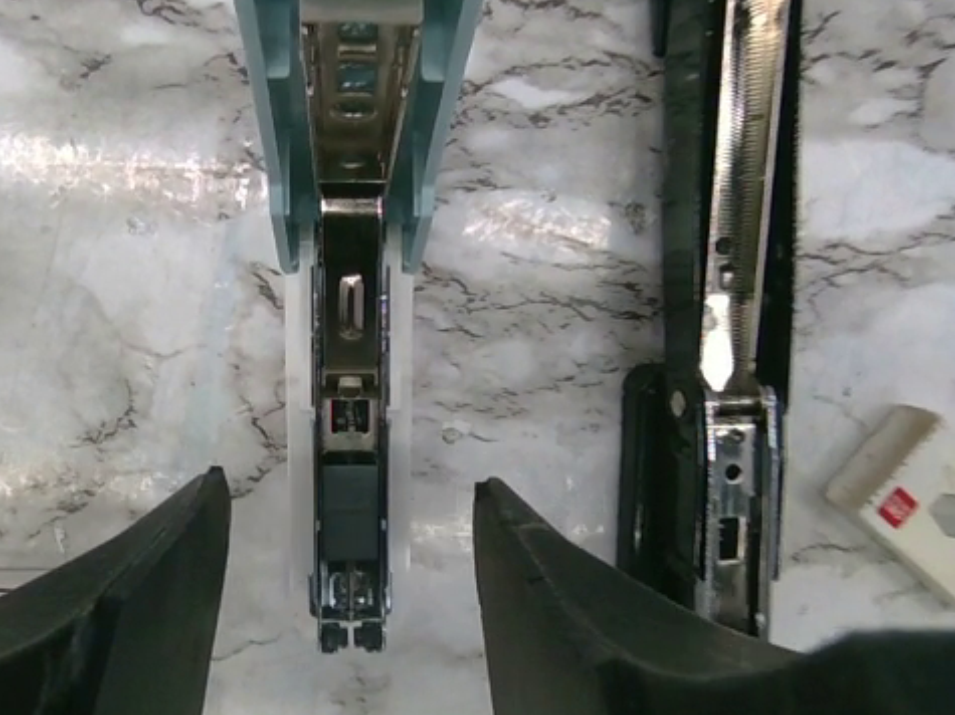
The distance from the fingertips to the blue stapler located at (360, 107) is 7 cm.
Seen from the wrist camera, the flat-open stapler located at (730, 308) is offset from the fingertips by 8 cm to the right.
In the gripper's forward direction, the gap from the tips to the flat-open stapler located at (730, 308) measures 4 cm.
